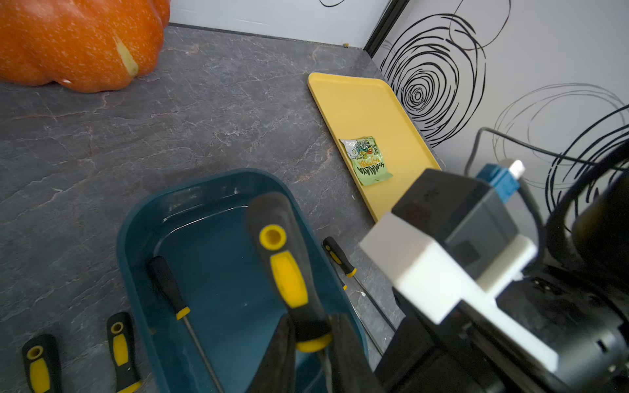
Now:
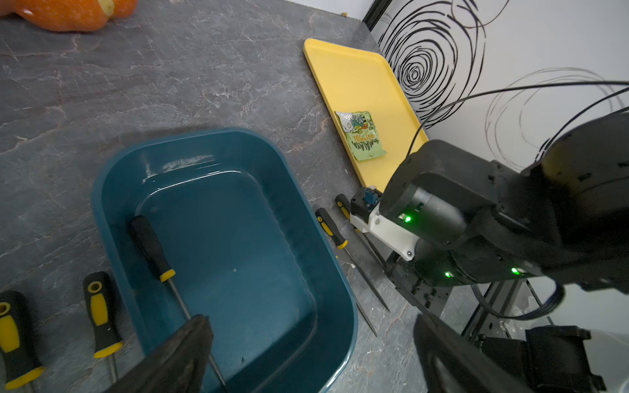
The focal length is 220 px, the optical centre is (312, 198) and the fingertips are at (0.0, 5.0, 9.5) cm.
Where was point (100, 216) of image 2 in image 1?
[123, 261]
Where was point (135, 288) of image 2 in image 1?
[153, 328]
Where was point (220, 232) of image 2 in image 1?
[231, 267]
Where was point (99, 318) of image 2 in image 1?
[120, 358]
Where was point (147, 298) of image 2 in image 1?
[163, 337]
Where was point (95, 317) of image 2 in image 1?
[117, 358]
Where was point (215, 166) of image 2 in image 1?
[227, 203]
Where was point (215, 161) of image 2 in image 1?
[226, 198]
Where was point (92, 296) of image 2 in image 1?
[115, 336]
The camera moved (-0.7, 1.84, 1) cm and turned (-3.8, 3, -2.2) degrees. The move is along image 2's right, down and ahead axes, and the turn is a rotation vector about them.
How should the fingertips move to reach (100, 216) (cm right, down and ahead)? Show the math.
Same point in image 1: (123, 261)
Lens distortion: small, but non-square pixels can throw off triangulation
Estimated depth ≈ 15.5 cm
Right of the camera = (x − centre x) × depth / focal length = (100 − 312) × 15.5 / 220 = -14.9 cm
Down from the camera = (y − centre y) × depth / focal length = (216 − 198) × 15.5 / 220 = 1.3 cm
Offset = (right, down, depth) − fingertips = (-14.9, 1.3, 15.5) − (0.0, 5.0, 9.5) = (-14.9, -3.7, 6.0) cm
Is that point where the fingertips would close? no
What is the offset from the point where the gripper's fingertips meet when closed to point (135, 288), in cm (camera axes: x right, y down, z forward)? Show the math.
Same point in image 1: (153, 328)
Lens distortion: small, but non-square pixels can throw off triangulation
Estimated depth ≈ 15.7 cm
Right of the camera ≈ -12.6 cm
Down from the camera ≈ 6.0 cm
Offset = (right, down, depth) − fingertips = (-12.6, 6.0, 15.7) − (0.0, 5.0, 9.5) = (-12.6, 1.0, 6.2) cm
Is that point where the fingertips would close? no
